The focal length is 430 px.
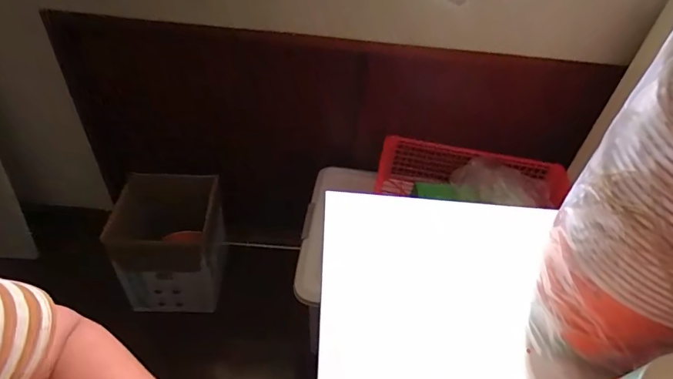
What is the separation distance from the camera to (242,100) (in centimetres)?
108.3

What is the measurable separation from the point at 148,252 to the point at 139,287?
153 mm

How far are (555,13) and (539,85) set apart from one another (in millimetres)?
221

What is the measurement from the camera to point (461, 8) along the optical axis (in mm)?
1074

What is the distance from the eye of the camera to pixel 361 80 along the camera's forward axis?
1.084 meters

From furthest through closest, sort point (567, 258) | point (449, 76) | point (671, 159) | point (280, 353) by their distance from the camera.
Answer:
point (280, 353), point (449, 76), point (567, 258), point (671, 159)

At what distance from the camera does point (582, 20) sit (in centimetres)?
118.1

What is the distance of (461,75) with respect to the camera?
108.4 cm

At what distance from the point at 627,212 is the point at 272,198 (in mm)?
1120

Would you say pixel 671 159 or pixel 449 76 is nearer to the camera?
pixel 671 159

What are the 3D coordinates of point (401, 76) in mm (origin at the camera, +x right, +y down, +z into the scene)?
(163, -282, 1071)

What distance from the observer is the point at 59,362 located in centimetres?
32.8

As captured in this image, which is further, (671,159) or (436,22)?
(436,22)

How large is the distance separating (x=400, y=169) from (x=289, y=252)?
498 millimetres

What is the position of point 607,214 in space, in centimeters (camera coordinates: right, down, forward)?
(23.6, 2.2, 37.4)

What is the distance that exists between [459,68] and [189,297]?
945 mm

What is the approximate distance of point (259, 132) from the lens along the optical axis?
3.983ft

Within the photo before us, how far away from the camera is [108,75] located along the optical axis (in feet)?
3.286

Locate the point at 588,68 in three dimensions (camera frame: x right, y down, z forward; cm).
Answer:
(64.6, -30.9, 109.8)

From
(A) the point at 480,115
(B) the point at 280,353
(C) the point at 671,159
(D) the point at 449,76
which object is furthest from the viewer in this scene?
(B) the point at 280,353

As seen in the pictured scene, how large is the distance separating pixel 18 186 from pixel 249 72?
30.60 inches

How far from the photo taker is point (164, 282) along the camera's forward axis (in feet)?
3.734

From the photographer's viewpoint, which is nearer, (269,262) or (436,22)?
(436,22)
